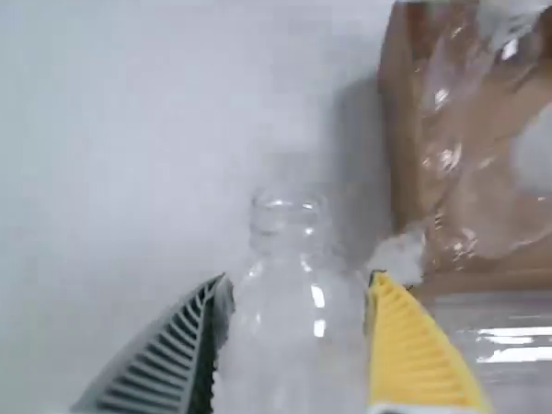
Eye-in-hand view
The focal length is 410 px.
Operator: Measured from the camera, is the spot at [518, 362] farther than the spot at [71, 247]? (Y/N)
Robot: N
Operator: Measured from the camera, is the spot at [72, 342] farther than the spot at [183, 312]? (Y/N)
Robot: Y
Operator: How far is the spot at [223, 41] from me, looking through this camera? I need it in mm.
Robot: 297
Operator: depth from camera for the spot at [296, 40]
I need it in mm.
Robot: 293
Operator: Please report the distance between the lens and the spot at [277, 137]. I need it in mm.
Robot: 266
